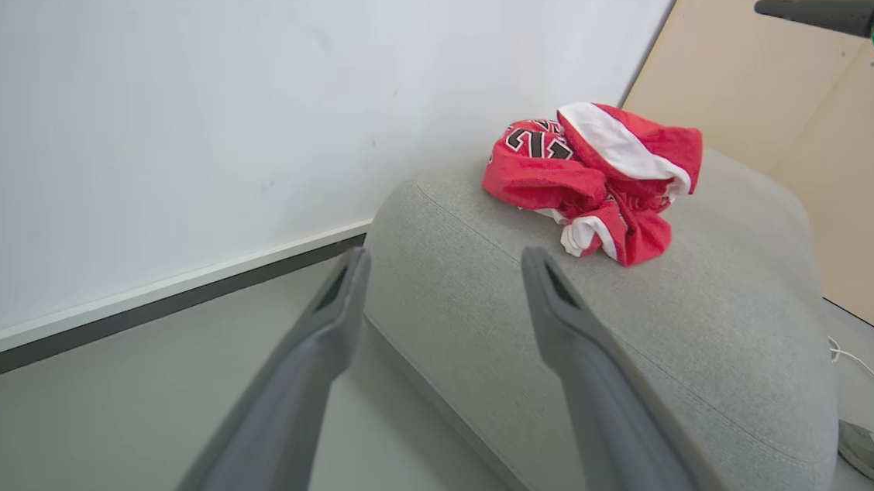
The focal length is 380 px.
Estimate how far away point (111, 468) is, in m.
0.413
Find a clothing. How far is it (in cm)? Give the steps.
Pixel: (596, 168)
Edge pixels: (492, 154), (671, 202)
Apparent span = √((671 − 492)² + (202 − 154)²) = 185 px
Real span ≈ 20.6 cm
Distance from the camera = focal length × real span ÷ apparent span = 380 × 20.6 ÷ 185 = 42.3 cm
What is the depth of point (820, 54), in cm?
110.6
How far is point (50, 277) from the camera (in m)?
0.445
